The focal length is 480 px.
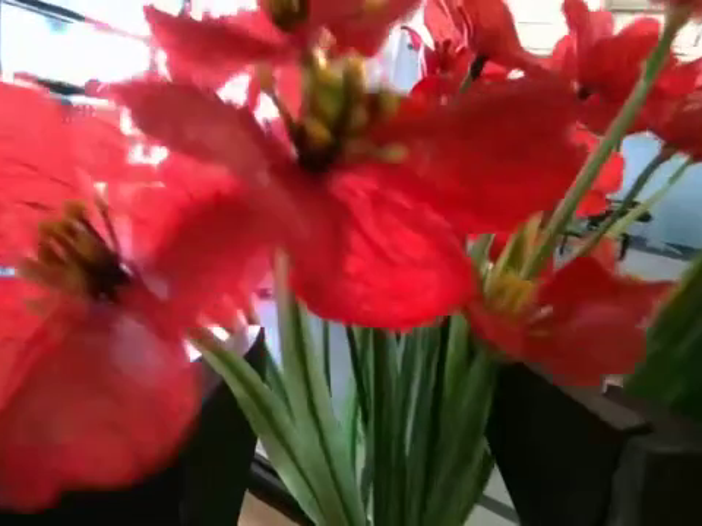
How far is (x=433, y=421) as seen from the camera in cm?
10.3

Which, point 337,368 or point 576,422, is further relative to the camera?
point 337,368

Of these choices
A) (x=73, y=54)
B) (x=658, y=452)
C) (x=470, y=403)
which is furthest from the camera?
(x=73, y=54)

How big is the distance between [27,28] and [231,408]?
3.94 m

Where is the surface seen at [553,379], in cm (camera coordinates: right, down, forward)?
(3.2, 1.9, 7.7)

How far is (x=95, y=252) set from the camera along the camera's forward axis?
0.232 feet

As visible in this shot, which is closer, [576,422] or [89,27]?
[576,422]

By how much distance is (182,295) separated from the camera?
0.230 ft

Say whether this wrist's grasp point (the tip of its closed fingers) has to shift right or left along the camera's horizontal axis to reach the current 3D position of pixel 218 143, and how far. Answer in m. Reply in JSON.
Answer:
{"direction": "left", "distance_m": 0.026}

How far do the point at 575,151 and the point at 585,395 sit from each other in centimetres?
3.9

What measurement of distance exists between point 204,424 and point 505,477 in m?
0.06

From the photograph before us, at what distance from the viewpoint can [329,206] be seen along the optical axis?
7.7 centimetres

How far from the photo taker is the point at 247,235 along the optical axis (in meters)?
0.07

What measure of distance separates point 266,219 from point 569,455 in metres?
0.06

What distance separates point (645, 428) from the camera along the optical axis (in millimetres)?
62

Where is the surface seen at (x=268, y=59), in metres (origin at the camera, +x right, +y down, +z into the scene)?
(-0.014, -0.034, 0.078)

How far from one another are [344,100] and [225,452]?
2.39 inches

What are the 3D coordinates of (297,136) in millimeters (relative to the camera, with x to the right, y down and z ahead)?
(-9, -21, 77)

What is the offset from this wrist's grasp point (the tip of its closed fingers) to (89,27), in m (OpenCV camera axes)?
(-1.898, -1.729, 3.202)

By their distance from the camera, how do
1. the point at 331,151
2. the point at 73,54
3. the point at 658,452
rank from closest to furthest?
the point at 658,452, the point at 331,151, the point at 73,54

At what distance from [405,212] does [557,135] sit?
0.03 meters

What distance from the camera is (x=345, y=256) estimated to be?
78 mm

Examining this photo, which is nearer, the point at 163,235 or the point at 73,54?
the point at 163,235

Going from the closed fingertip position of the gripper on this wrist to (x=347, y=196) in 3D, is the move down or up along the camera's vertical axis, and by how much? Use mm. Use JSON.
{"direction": "up", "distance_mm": 29}

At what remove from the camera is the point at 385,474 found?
106 mm

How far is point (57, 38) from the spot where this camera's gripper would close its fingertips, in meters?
3.99

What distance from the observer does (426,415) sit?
10.3 cm
